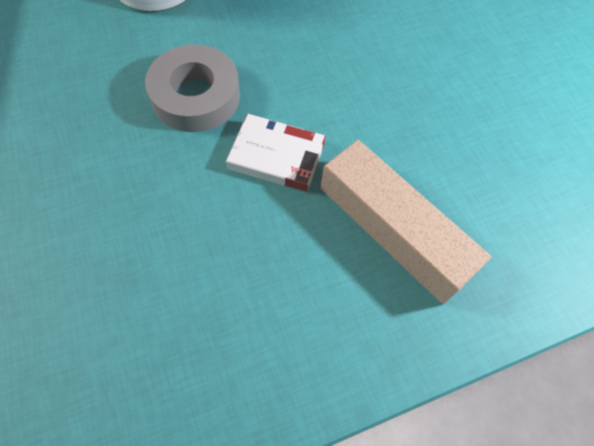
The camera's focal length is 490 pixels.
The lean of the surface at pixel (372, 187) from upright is 90°.
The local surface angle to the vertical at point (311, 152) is 90°.
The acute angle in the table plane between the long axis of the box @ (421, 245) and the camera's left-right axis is 47°.
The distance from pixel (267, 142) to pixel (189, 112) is 58 mm.
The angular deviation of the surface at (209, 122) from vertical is 0°.
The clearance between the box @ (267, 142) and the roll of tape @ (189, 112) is 14 mm.
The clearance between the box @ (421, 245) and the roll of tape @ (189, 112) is 89 mm.
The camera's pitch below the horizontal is 64°.
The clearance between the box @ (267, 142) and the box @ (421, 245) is 8 mm.
